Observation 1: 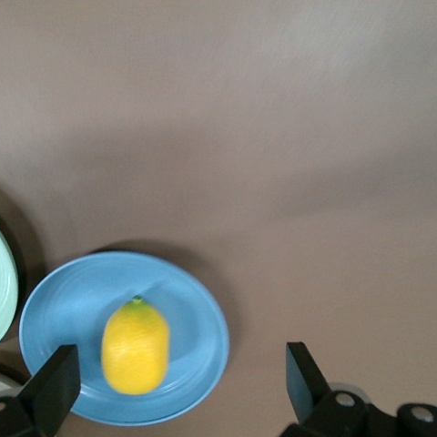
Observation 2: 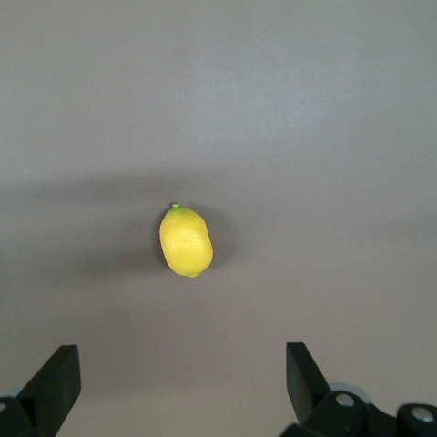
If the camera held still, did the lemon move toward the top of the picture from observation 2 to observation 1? No.
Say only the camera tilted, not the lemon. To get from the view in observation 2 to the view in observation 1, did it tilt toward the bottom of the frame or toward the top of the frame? Toward the top of the frame.
